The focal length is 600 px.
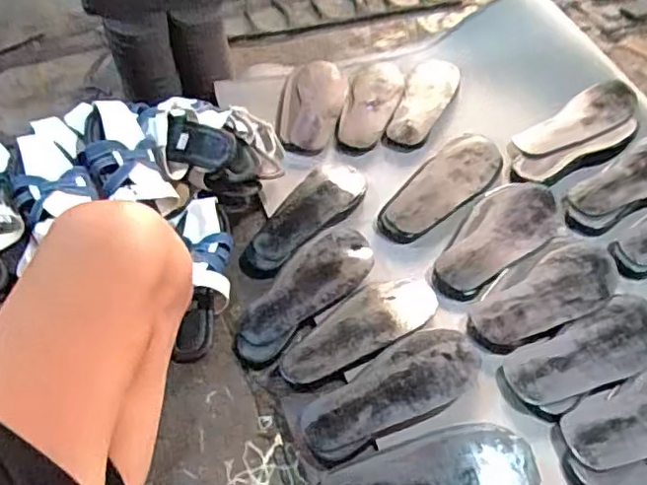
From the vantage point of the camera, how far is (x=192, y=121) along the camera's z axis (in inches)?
34.95

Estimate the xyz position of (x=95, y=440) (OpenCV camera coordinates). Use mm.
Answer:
(-170, 147, 446)

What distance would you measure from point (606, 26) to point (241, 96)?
2.584 feet

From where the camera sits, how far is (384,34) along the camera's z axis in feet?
4.155

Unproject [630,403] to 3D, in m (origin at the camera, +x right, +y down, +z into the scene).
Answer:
(0.370, 0.194, 0.721)

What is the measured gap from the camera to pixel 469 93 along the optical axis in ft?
3.580

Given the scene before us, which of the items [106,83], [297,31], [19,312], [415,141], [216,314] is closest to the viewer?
[19,312]

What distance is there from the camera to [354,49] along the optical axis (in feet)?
3.953

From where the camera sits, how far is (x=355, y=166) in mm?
1008

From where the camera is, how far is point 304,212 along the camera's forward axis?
91.9cm

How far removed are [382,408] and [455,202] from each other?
15.15 inches

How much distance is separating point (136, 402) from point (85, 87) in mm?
882

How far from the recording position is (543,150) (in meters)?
1.010

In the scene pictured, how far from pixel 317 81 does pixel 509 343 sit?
62.5cm

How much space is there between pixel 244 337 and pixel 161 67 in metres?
0.591

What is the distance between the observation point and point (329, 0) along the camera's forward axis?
1.321m

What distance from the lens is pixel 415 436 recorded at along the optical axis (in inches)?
26.90

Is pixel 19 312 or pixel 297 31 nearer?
pixel 19 312

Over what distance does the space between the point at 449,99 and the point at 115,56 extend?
0.633m

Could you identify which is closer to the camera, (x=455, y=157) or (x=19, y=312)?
(x=19, y=312)

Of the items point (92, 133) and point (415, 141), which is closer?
point (92, 133)

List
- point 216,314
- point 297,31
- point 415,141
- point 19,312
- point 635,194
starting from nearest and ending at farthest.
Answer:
point 19,312, point 216,314, point 635,194, point 415,141, point 297,31

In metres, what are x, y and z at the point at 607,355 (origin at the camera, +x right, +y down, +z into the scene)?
(0.362, 0.144, 0.763)
